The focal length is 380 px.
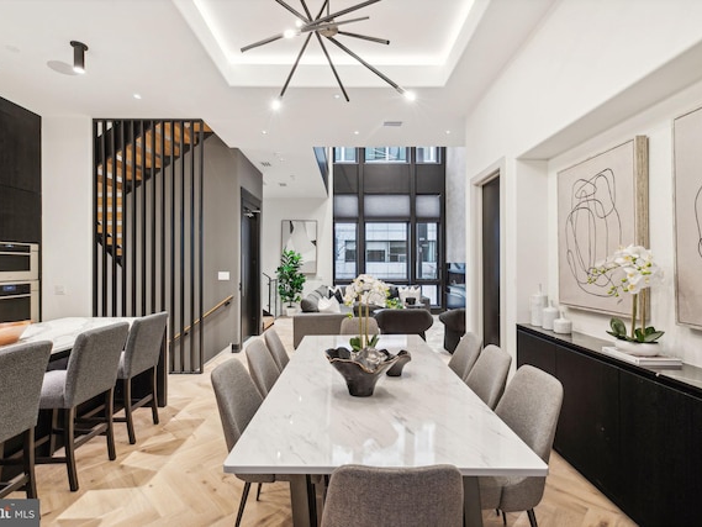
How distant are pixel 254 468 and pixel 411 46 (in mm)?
3364

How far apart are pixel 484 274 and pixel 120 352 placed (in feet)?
10.9

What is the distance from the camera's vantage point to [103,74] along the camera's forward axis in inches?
129

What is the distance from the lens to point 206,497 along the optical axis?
2164mm

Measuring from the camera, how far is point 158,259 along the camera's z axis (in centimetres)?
508

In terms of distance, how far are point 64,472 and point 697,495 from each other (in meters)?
3.35

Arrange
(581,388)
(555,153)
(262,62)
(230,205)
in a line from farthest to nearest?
(230,205) → (262,62) → (555,153) → (581,388)

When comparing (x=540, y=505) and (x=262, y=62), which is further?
(x=262, y=62)

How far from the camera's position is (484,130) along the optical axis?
145 inches

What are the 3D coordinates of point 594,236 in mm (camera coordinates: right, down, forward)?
(1543, -172, 2439)

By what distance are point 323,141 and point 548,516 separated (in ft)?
14.7

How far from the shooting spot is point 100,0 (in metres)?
2.31

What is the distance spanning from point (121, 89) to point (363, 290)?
3.19m

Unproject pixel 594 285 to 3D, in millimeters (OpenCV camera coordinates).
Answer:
(1537, 141, 2429)

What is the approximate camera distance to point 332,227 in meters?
9.83

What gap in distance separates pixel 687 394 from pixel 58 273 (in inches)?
213

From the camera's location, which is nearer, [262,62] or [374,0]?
[374,0]

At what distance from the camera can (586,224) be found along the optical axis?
2.51m

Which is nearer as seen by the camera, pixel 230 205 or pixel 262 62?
pixel 262 62

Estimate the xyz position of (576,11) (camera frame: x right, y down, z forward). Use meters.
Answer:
(1.31, -1.46, 2.23)

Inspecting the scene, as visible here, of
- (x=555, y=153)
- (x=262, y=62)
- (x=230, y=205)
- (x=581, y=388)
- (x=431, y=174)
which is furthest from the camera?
(x=431, y=174)

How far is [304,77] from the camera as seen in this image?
342 cm

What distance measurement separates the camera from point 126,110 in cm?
411
